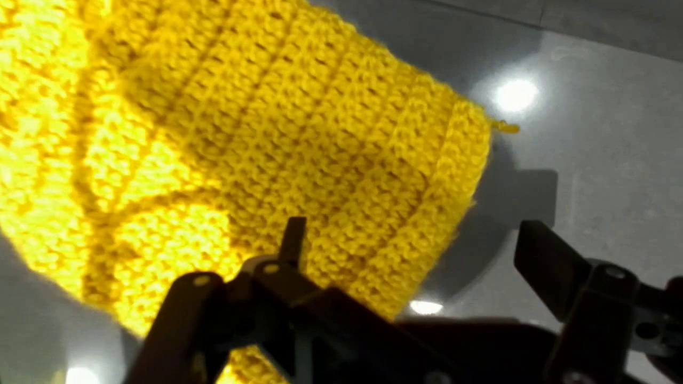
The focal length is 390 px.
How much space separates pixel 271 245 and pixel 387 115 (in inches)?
2.87

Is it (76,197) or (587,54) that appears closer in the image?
(76,197)

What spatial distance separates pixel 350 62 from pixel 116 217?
0.114m

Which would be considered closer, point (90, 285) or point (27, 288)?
point (90, 285)

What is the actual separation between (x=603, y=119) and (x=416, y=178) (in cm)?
11.6

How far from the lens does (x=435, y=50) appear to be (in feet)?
0.632

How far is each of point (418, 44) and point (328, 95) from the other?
61 mm

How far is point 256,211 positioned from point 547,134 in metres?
0.151

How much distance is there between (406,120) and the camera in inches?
6.51

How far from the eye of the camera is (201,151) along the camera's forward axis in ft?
0.514

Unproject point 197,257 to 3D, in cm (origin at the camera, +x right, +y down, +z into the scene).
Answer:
(-6.0, 2.7, 16.1)

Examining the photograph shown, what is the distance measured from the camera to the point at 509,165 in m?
0.202

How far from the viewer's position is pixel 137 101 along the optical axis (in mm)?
154

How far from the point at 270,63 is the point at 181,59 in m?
0.035

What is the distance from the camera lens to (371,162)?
0.165m

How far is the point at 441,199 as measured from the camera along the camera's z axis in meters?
0.167

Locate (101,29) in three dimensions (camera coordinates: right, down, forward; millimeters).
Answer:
(-94, -64, 153)

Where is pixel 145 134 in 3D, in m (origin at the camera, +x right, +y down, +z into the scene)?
(-0.078, -0.023, 0.155)

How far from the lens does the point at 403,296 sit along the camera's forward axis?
0.168m

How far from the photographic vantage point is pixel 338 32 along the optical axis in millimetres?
162
